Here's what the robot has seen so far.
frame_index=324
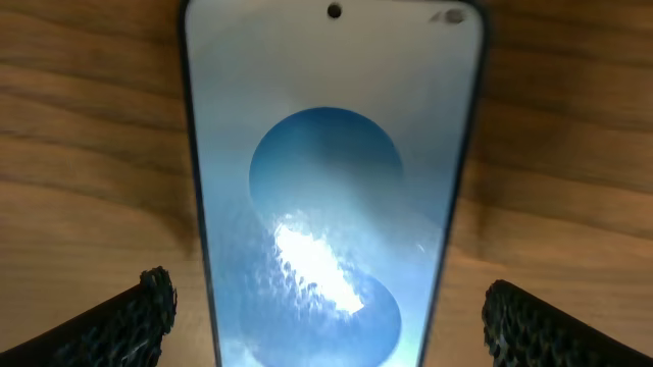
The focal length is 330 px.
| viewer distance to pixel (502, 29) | 8.7 centimeters |
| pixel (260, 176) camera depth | 9.3 centimeters |
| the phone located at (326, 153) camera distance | 9.1 centimeters |
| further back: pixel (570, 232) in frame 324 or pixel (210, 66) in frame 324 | Pixel (570, 232) in frame 324 |
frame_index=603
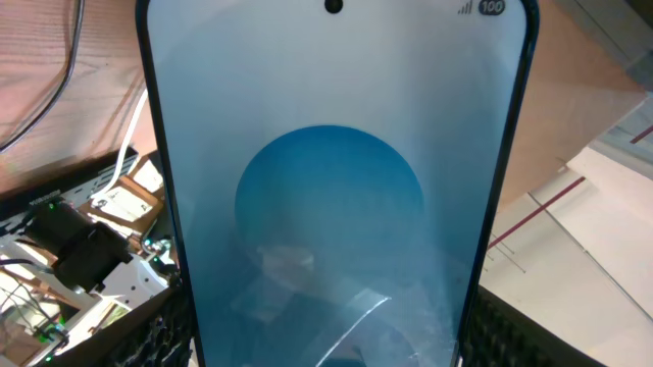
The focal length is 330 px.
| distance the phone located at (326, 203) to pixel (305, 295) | 2.7 centimeters |
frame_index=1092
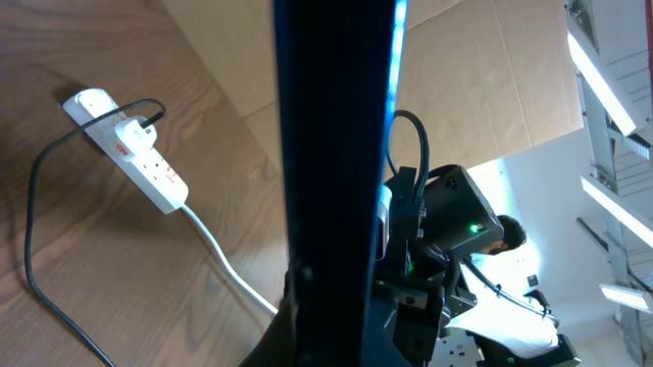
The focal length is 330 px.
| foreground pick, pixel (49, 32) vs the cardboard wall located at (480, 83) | Pixel (49, 32) |
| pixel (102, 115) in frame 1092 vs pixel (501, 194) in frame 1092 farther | Pixel (501, 194) in frame 1092 |
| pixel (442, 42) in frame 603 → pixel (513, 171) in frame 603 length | 88.9 centimeters |
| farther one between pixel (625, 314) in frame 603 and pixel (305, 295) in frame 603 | Pixel (625, 314) in frame 603 |
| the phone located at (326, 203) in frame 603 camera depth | 7.8 centimeters |
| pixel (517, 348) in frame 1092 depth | 39.3 centimeters |
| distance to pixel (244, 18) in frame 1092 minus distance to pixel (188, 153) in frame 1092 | 13.1 centimeters |
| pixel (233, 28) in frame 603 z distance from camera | 6.4 centimeters |
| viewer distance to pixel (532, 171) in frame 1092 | 380.5 centimeters |
